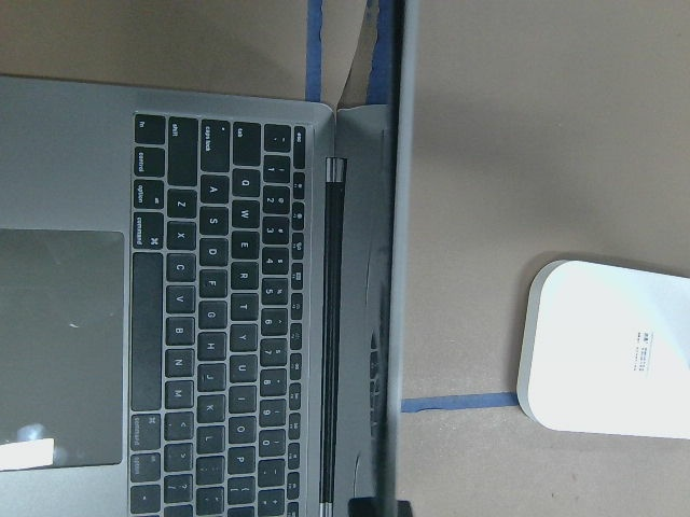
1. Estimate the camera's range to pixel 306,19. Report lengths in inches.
about 12.7 inches
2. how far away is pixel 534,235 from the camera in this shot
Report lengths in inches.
about 14.3 inches
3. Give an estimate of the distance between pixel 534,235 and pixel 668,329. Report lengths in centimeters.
about 12.8 centimeters
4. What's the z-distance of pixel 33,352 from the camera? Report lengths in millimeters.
about 288 millimeters
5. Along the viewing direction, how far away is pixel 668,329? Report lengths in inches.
about 14.8 inches
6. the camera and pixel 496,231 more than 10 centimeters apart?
yep
